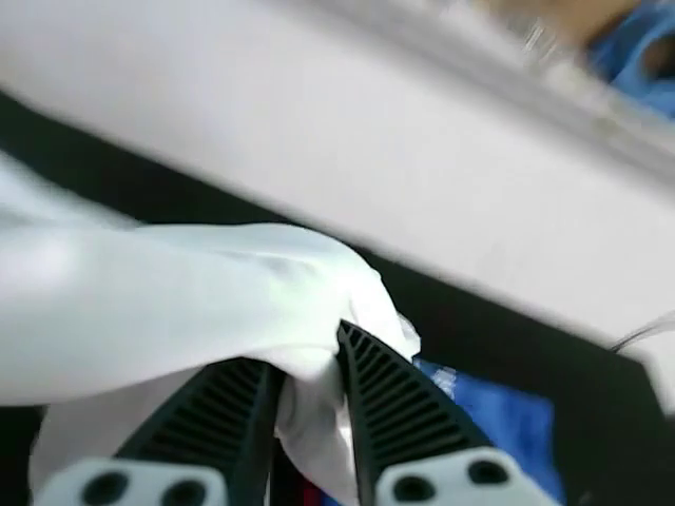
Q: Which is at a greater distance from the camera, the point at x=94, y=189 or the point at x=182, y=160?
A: Comparing how far the point at x=94, y=189 and the point at x=182, y=160 are from the camera, the farther is the point at x=182, y=160.
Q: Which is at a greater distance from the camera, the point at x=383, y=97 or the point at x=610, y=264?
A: Comparing how far the point at x=383, y=97 and the point at x=610, y=264 are from the camera, the farther is the point at x=610, y=264.
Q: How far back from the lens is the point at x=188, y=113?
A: The depth of the point at x=188, y=113 is 46.8 cm.
